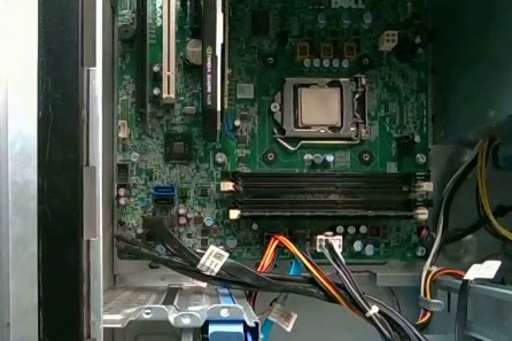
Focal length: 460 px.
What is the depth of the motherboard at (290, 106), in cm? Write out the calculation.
Physical span ≈ 24.3 cm
Edges: (117, 106), (427, 106)
Span in pixels = 427 − 117 = 310 px
Distance = focal length × physical span ÷ span in pixels = 460 × 24.3 ÷ 310 = 36.1 cm
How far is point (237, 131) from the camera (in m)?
0.352
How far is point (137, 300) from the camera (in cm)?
26.7
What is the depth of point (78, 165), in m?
0.195
